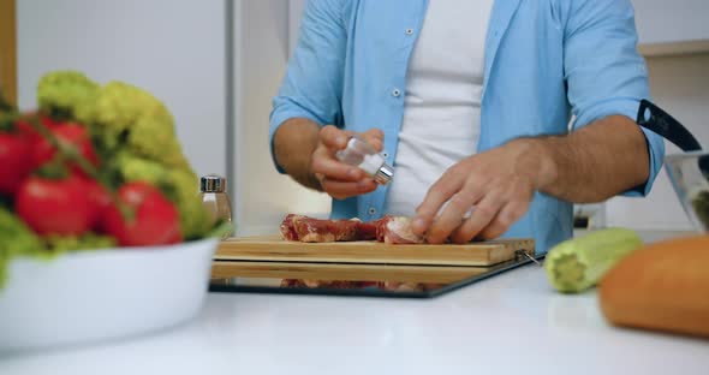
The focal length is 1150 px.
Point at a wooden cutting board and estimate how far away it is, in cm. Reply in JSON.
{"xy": [371, 251], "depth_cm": 142.3}
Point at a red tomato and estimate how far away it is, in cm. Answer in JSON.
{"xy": [144, 218], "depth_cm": 86.5}
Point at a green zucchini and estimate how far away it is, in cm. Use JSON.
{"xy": [588, 257], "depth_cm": 106.2}
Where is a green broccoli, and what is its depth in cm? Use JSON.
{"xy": [139, 146], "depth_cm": 90.0}
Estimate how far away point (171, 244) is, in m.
0.901
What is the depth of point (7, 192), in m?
0.854
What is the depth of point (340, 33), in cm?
205.4
